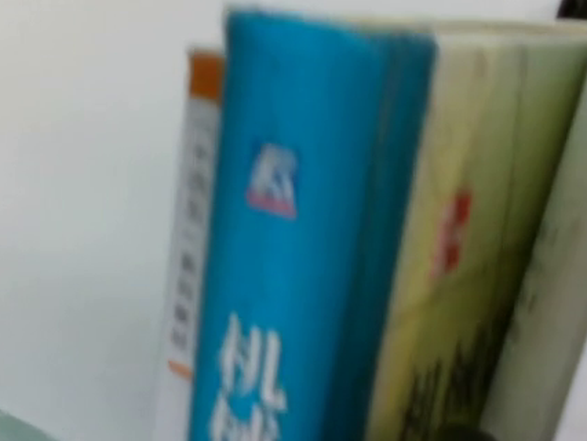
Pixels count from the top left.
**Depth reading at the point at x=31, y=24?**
About 37.5 centimeters

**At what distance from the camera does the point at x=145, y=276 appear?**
About 38.1 centimeters

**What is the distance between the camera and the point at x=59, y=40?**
About 37.1 centimeters

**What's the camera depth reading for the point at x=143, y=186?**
About 36.9 centimeters

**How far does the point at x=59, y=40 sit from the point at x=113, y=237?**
About 9.2 centimeters

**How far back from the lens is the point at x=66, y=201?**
About 38.9 centimeters

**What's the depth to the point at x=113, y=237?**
About 38.2 centimeters

